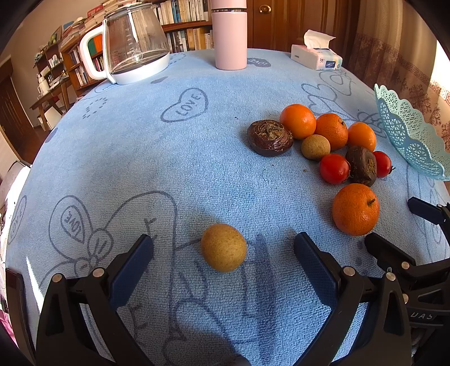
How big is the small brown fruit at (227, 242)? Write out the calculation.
Real size ≈ 2.5 cm
Opposite edges: (206, 262), (239, 232)
Size in pixels = √((239 - 206)² + (262 - 232)²) = 45 px
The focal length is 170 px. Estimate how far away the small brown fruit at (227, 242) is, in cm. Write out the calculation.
Distance from the camera = focal length · real size / size in pixels = 170 · 2.5 / 45 = 9.4 cm
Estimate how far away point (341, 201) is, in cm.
9.9
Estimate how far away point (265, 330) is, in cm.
7.2
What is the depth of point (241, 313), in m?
0.080
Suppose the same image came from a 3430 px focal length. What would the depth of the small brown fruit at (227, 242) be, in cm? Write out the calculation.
Distance from the camera = focal length · real size / size in pixels = 3430 · 2.5 / 45 = 190.6 cm
